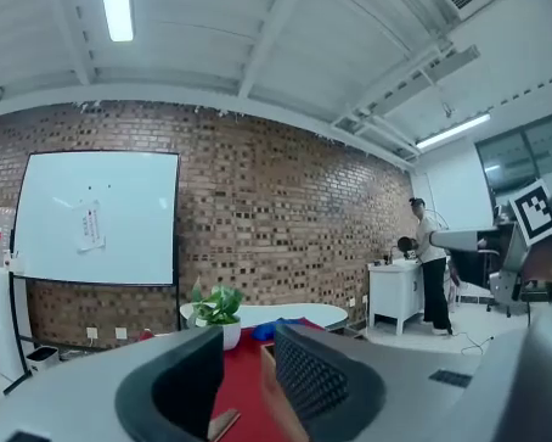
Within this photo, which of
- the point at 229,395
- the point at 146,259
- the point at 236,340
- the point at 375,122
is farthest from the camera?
the point at 375,122

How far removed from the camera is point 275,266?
1786mm

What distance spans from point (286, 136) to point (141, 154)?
1.64 meters

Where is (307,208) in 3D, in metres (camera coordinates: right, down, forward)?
(0.352, -0.139, 2.101)

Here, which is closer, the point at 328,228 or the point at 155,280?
the point at 155,280

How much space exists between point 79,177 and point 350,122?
11.878 feet

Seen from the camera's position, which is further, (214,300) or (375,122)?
(375,122)

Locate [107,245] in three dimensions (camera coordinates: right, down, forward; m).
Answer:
(-1.073, 0.145, 0.883)

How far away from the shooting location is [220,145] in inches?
68.90

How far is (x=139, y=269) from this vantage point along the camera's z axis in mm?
957

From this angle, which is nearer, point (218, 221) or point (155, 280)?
point (155, 280)

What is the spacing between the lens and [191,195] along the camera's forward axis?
4.988 ft

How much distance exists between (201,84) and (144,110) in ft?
2.83

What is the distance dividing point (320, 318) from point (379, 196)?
2330 mm

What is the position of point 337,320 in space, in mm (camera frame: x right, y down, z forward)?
(514, 790, 1356)

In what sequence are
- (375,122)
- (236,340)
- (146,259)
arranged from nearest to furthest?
1. (236,340)
2. (146,259)
3. (375,122)

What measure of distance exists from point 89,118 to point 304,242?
103.18 inches

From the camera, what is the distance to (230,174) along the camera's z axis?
5.695 ft

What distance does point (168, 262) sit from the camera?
1.06m

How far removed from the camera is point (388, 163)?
10.990 ft

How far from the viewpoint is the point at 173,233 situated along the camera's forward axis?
110.7cm

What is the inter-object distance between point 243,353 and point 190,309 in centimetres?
77.0

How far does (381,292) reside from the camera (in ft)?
7.38
